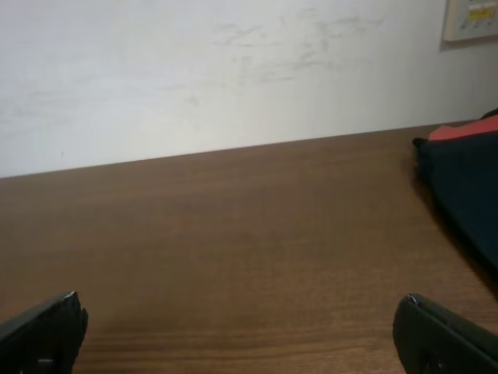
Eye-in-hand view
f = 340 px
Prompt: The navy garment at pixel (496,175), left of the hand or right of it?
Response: right

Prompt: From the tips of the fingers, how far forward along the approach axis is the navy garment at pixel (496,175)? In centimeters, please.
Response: 28.6 centimetres

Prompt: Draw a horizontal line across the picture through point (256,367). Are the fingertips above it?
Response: yes

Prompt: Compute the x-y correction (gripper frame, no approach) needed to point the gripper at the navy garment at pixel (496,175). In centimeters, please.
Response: 29.5 centimetres right and 7.7 centimetres down

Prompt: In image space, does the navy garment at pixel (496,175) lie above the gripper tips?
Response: yes

